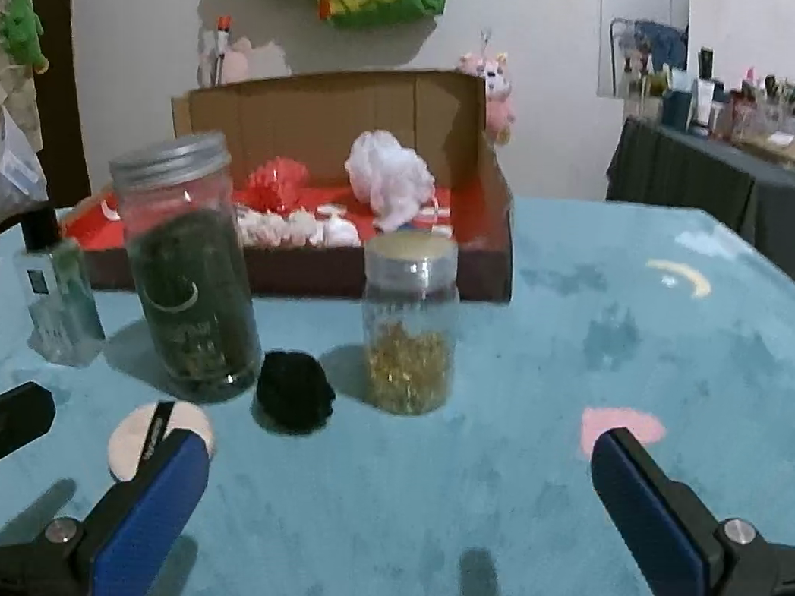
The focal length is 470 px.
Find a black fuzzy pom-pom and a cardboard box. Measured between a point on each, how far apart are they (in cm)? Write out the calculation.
Black fuzzy pom-pom: at (293, 387), depth: about 19.8 cm
Cardboard box: at (310, 120), depth: about 50.4 cm
Gap across the image: about 25.1 cm
Depth gap = 50.4 - 19.8 = 30.6 cm
Total distance = sqrt(gap across the image^2 + depth gap^2) = sqrt(25.1^2 + 30.6^2) = 39.6 cm
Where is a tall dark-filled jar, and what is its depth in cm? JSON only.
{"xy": [175, 188], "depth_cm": 17.3}
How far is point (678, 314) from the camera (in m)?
0.290
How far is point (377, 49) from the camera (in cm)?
117.7
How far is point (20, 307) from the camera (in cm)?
31.2
